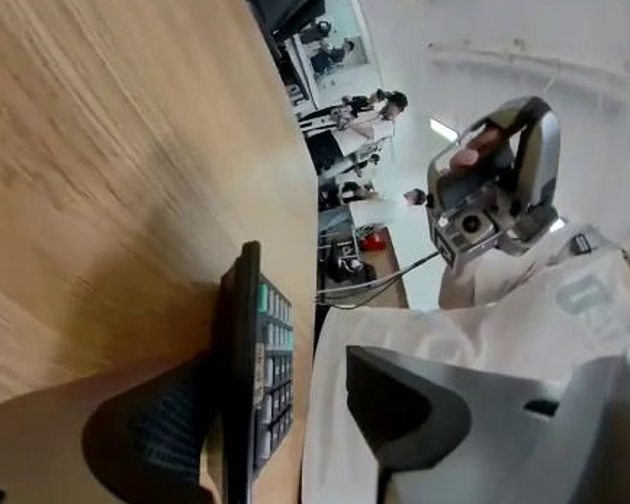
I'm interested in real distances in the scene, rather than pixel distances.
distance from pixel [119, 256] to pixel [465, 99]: 614 cm
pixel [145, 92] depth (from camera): 8 cm
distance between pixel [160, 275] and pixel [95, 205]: 5 cm
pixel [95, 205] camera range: 6 cm
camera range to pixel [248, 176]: 21 cm
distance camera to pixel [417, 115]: 498 cm
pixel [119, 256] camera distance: 7 cm
